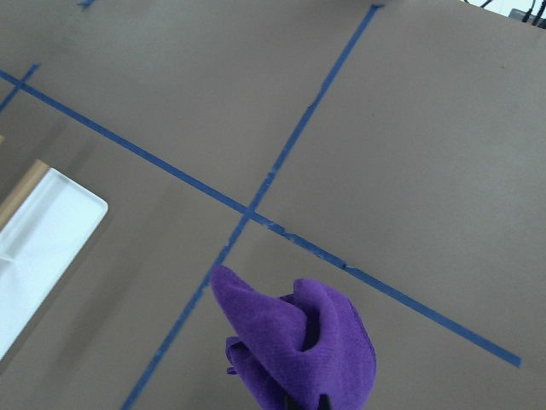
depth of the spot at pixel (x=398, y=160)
Around 47.6 centimetres.
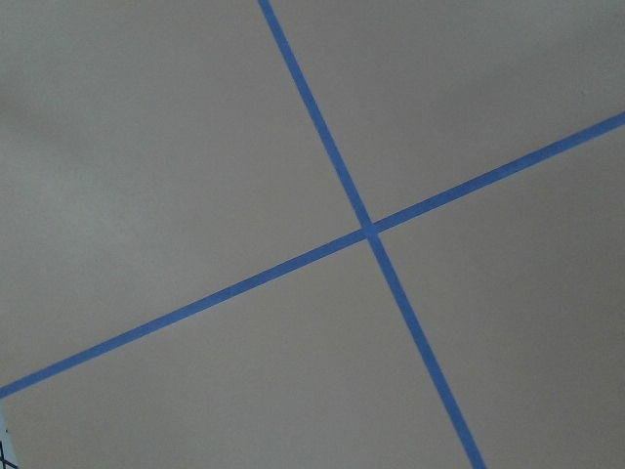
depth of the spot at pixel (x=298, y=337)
Around 39.2 centimetres.
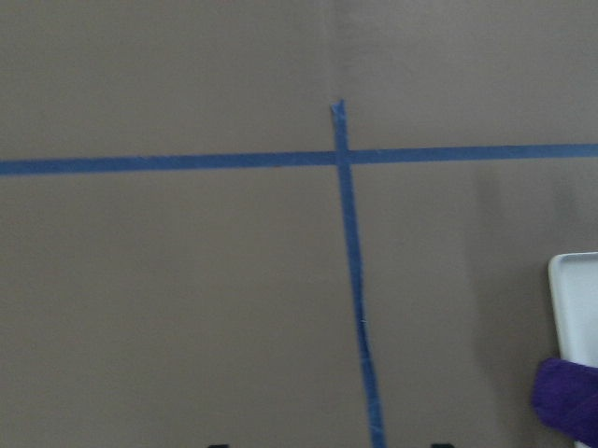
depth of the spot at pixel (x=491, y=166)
Around 31.9 centimetres.
